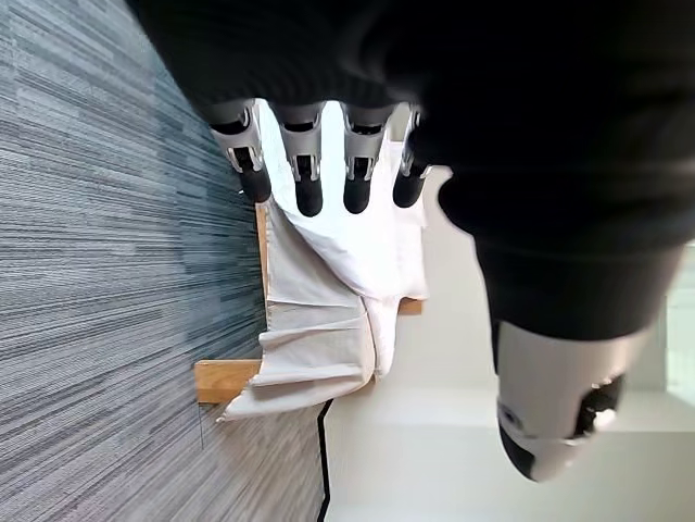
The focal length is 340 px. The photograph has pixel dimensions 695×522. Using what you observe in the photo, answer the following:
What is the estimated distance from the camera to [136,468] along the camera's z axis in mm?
786

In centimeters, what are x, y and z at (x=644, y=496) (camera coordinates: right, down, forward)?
(135.6, 101.3, 157.9)

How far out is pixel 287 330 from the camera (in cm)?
91.5

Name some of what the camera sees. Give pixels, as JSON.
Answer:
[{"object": "duvet", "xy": [358, 240]}]

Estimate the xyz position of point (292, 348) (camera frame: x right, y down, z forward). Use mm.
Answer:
(-169, 185, 922)

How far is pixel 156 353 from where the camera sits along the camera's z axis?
2.852 feet

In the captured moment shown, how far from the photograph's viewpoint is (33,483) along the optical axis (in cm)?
58.3

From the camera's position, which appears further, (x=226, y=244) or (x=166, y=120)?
(x=226, y=244)

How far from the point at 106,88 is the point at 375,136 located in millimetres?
919

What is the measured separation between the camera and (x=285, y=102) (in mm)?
87

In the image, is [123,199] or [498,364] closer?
[498,364]

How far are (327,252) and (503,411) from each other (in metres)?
0.754

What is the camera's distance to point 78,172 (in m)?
0.698

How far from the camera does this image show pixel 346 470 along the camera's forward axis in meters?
1.845

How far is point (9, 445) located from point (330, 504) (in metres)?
1.679

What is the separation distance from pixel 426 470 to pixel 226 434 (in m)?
1.113

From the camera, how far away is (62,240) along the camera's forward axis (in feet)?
2.174

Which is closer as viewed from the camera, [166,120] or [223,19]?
[223,19]
